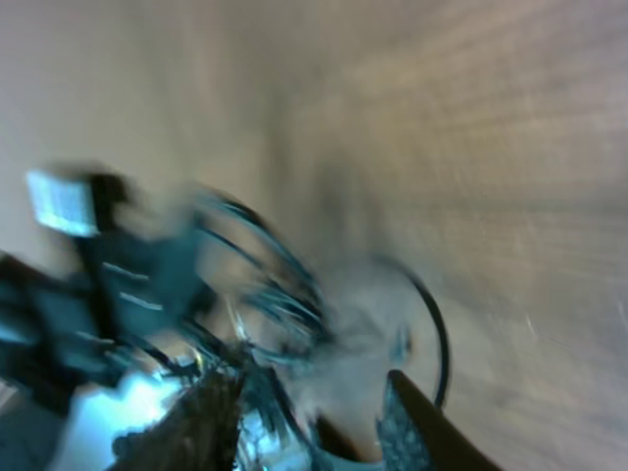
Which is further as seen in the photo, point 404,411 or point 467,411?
point 467,411

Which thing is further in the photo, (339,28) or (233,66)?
(233,66)

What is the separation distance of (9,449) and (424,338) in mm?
288

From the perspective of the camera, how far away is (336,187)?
29.1cm

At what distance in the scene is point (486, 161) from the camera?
17.0 cm

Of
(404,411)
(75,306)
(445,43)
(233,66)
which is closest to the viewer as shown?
(404,411)

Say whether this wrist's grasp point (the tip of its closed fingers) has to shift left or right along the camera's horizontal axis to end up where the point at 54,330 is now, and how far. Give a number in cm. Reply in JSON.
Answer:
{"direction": "left", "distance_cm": 16.9}

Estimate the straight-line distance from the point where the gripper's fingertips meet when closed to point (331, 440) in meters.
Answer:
0.471

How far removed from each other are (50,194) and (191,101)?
360 millimetres

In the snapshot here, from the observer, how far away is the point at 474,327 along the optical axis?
0.688 feet

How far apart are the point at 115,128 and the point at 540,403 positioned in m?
0.845

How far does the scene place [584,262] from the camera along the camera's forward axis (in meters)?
0.145

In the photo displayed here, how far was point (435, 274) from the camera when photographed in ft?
0.735

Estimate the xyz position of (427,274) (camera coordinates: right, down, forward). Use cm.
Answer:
(6.1, 2.1, 23.0)

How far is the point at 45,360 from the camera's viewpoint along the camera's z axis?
0.290 metres

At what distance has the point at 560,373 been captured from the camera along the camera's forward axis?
171 millimetres

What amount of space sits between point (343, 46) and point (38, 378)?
0.970 ft

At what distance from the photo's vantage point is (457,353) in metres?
0.229

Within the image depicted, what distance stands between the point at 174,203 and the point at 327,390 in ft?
1.862

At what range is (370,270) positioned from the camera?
0.937 ft

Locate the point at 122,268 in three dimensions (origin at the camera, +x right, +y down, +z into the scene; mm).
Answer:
(-118, 21, 262)

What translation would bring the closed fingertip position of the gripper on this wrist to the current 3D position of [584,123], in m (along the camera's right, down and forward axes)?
(0.084, -0.069, 0.035)

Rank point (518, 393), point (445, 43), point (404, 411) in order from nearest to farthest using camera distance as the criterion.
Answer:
1. point (404, 411)
2. point (445, 43)
3. point (518, 393)

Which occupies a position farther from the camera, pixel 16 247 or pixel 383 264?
pixel 16 247

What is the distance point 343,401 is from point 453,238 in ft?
0.920

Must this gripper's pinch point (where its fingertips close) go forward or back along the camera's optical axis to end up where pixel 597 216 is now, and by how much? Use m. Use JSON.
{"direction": "forward", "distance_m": 0.041}

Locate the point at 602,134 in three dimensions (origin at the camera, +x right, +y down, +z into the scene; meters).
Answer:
(0.087, -0.031, 0.127)
